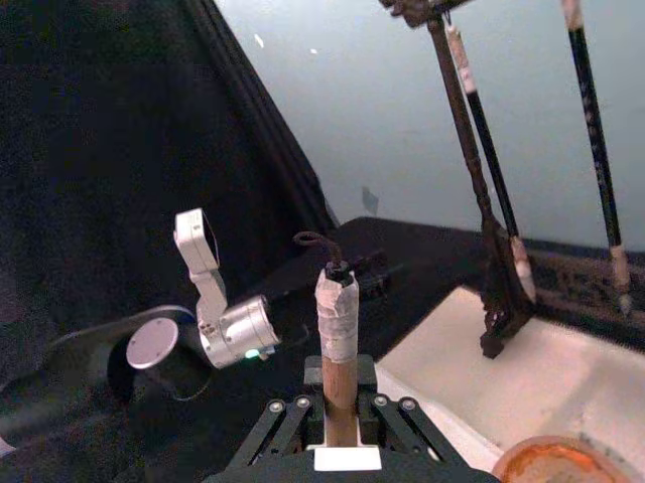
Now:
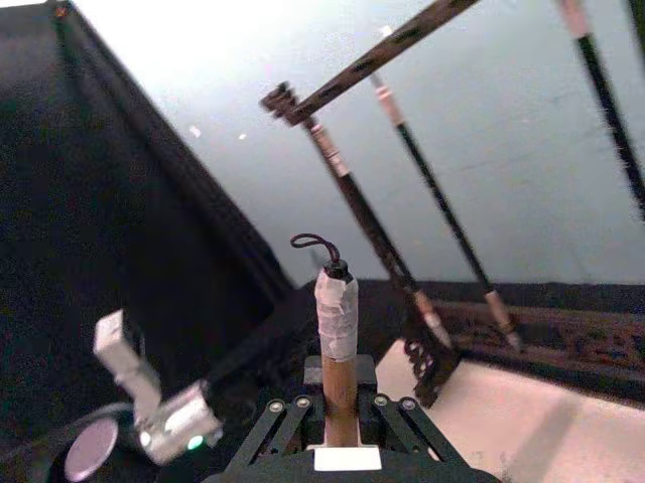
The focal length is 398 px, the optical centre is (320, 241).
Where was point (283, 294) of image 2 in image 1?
[325, 230]
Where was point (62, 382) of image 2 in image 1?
[105, 281]
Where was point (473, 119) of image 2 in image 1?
[613, 51]
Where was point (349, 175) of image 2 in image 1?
[476, 93]
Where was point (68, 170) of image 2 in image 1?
[124, 66]
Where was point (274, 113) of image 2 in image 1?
[392, 10]
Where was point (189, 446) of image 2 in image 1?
[246, 355]
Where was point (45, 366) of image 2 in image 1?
[91, 263]
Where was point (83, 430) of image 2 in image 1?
[144, 323]
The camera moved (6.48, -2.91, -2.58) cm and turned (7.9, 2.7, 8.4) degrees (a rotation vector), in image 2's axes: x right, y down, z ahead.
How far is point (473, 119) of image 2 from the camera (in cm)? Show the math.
In image 1: (613, 51)
Lens distortion: small
Corrected for the turn = (613, 51) rotated by (-7.9, -2.7, -8.4) degrees = (545, 84)
Parallax in x = 545 − 473 = 72 px
Pixels from centre = 545 − 320 = 225 px
Depth = (focal length × move right − pixels from centre × move ahead) / parallax = (398 × 6.48 − 225 × (-2.58)) / 72 = (2579.04 − (-580.5)) / 72 = 3159.54 / 72 = 43.9 cm
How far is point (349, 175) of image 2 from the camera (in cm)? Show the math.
In image 1: (476, 93)
Lens distortion: small
Corrected for the turn = (476, 93) rotated by (-7.9, -2.7, -8.4) degrees = (431, 136)
Parallax in x = 431 − 349 = 82 px
Pixels from centre = 431 − 320 = 111 px
Depth = (focal length × move right − pixels from centre × move ahead) / parallax = (398 × 6.48 − 111 × (-2.58)) / 82 = (2579.04 − (-286.38)) / 82 = 2865.42 / 82 = 34.9 cm
